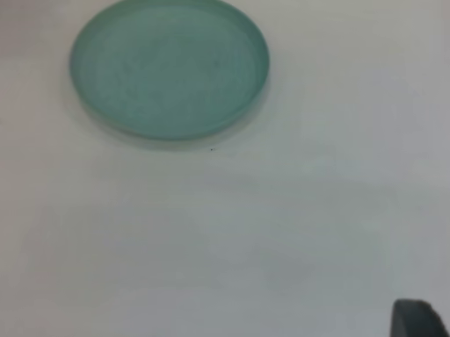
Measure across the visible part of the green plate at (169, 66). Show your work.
Actual span ≈ 20.7 cm
Opposite edges: (70, 66), (268, 66)
Span in the image = 268 - 70 = 198 px
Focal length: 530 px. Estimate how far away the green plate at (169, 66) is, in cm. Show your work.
Distance from the camera = focal length * actual span / span in the image = 530 * 20.7 / 198 = 55.4 cm
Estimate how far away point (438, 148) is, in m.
0.538
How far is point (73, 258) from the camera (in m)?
0.460
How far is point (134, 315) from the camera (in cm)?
43.7
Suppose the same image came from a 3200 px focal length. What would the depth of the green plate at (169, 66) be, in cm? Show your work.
Distance from the camera = focal length * actual span / span in the image = 3200 * 20.7 / 198 = 334.5 cm
